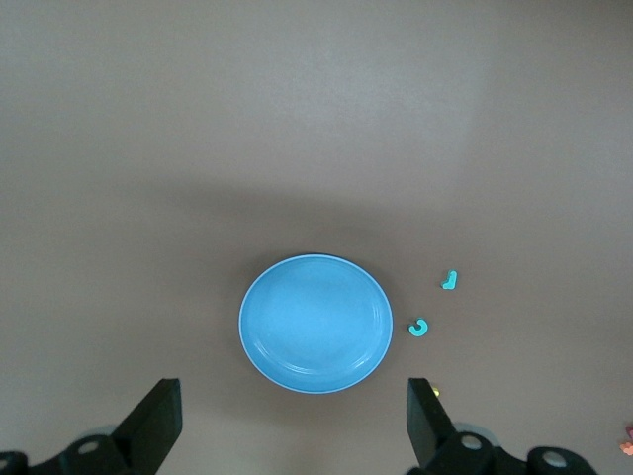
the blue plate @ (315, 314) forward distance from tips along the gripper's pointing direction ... 342 mm
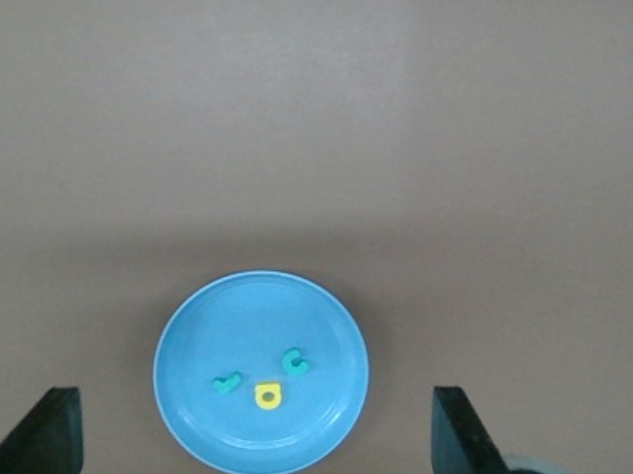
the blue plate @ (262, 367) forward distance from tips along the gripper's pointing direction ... 390 mm
